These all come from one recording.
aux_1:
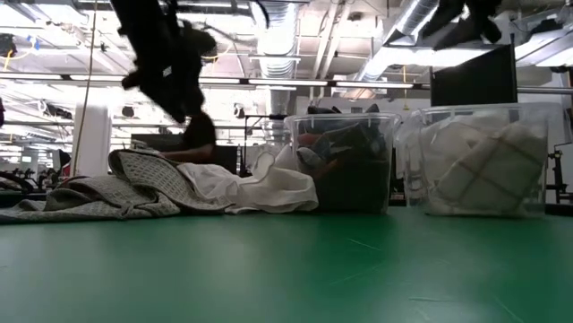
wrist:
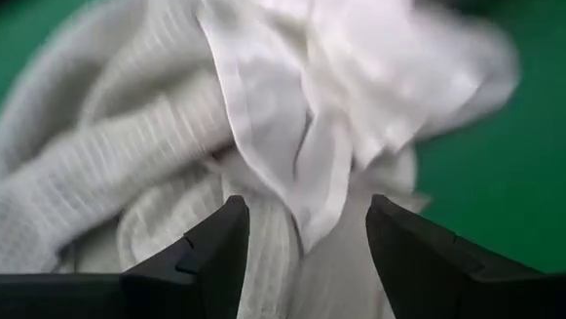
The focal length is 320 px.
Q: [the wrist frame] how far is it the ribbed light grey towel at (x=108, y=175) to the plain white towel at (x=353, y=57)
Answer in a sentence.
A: The plain white towel at (x=353, y=57) lies at a distance from the ribbed light grey towel at (x=108, y=175) of about 6.7 inches.
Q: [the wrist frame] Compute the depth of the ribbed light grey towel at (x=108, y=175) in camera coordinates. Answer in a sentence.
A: Relative to the camera, the ribbed light grey towel at (x=108, y=175) sits at a depth of 7.3 inches.
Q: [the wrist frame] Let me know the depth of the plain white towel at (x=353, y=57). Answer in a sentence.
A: The distance from the camera to the plain white towel at (x=353, y=57) is 8.1 inches.
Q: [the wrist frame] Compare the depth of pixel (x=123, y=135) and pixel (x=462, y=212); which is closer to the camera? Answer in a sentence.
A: Of pixel (x=123, y=135) and pixel (x=462, y=212), the lower depth value goes to pixel (x=123, y=135).
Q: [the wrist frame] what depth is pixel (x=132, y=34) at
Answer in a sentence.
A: The image puts pixel (x=132, y=34) at a depth of 8.6 inches.
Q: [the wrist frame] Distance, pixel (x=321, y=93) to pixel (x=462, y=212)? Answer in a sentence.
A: The real-world distance between pixel (x=321, y=93) and pixel (x=462, y=212) is approximately 5.2 inches.
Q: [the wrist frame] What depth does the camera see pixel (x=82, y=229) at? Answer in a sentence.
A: The camera sees pixel (x=82, y=229) at a depth of 7.5 inches.
